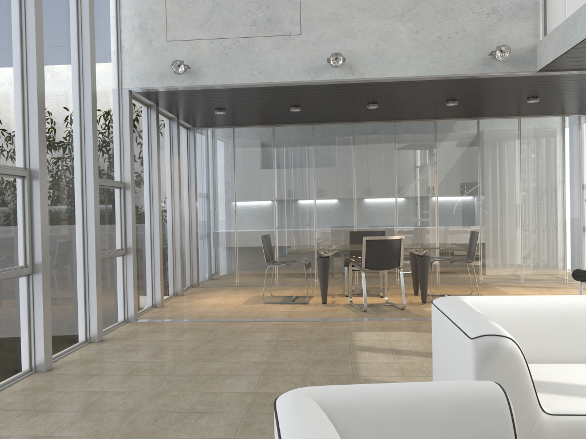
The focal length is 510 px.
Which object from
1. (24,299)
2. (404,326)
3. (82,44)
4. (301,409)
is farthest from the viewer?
(404,326)

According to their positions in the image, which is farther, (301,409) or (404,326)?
(404,326)

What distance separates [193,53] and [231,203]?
126 inches

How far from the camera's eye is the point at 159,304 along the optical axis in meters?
6.78

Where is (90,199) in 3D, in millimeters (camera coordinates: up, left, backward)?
(198, 1973, -4937)

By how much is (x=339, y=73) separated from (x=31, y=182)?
10.9ft

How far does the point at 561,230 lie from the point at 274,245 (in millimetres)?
4612

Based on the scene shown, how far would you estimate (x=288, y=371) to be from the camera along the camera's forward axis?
3.93 meters

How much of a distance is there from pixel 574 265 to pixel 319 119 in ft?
15.4

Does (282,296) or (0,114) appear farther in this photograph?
(282,296)

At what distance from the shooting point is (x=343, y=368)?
13.0 feet

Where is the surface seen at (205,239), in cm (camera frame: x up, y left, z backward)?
(-34, 149, -861)

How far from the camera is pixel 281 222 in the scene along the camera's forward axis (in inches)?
335

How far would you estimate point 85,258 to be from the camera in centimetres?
494

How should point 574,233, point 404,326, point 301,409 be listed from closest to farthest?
point 301,409, point 404,326, point 574,233

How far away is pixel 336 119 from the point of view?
26.4 ft

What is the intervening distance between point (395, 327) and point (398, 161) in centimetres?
369

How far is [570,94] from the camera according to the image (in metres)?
6.59

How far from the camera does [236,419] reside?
120 inches

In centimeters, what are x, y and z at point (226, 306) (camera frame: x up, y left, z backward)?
(-116, 88, -673)

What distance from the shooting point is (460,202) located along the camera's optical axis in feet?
27.1

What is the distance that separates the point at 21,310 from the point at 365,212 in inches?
221
